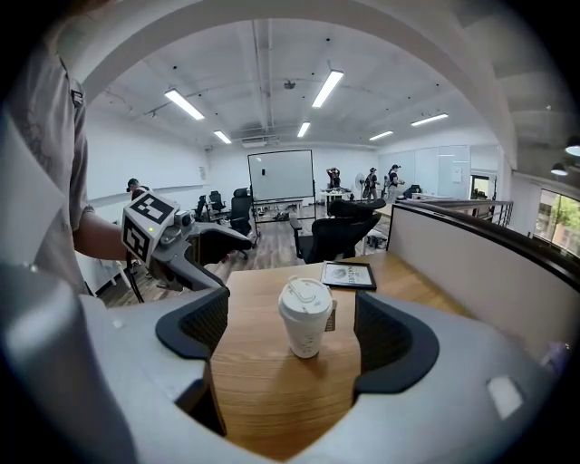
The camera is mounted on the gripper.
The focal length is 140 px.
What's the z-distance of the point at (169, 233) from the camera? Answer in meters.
0.161
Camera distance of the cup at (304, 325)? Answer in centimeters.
17.4
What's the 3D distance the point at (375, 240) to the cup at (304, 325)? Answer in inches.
97.7
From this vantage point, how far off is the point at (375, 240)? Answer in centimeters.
214.5
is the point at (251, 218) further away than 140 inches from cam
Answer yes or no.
no
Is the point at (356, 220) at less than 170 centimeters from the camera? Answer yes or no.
yes
